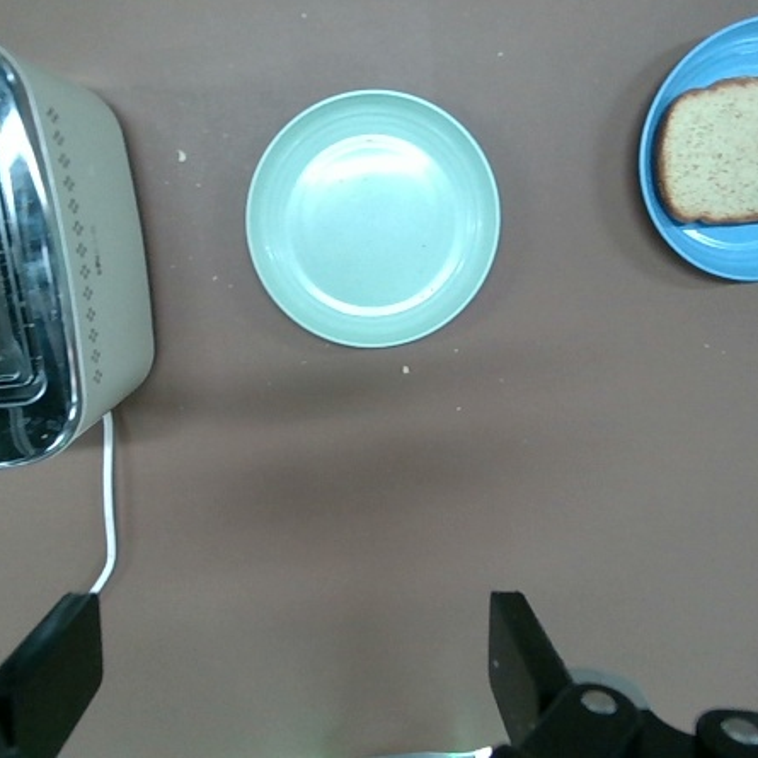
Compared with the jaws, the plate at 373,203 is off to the right.
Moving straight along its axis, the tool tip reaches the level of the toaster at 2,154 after 21 centimetres.
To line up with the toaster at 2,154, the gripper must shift left.
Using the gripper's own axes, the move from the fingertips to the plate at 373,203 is 4 centimetres right, 15 centimetres up and 38 centimetres forward.
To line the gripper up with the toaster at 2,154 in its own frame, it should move 17 centimetres left and 15 centimetres up.
